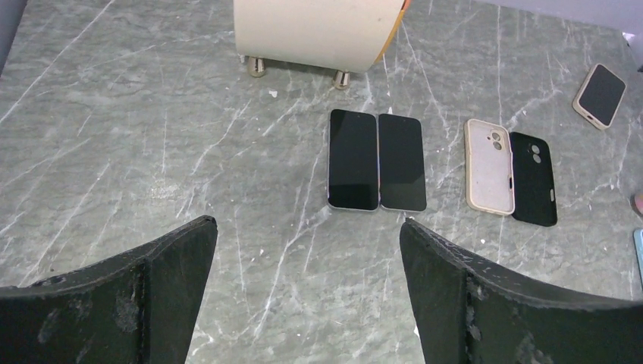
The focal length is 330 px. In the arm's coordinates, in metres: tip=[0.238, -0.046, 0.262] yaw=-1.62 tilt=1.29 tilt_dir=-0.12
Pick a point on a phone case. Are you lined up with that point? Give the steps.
Phone case: at (490, 170)
Spot straight below the gripper: (261, 279)
Gap right in the picture ~ 0.333 m
Gap up in the picture ~ 0.175 m
Picture right, in the arm's axes = (cos(yaw), sin(yaw)) = (cos(-1.62), sin(-1.62)) = (-0.049, -0.999)
Picture up, in the arm's axes = (-sin(yaw), cos(yaw)) = (0.999, -0.049)
Move = gap right * picture right + gap up * picture up = 0.333 * (-0.049, -0.999) + 0.175 * (0.999, -0.049) = (0.159, -0.341) m
New position = tip + move = (0.238, -0.046) + (0.159, -0.341) = (0.397, -0.387) m
Distance to move = sqrt(0.159**2 + (-0.341)**2) = 0.376 m
Lined up (within 0.02 m)? 0.376 >= 0.02, so no
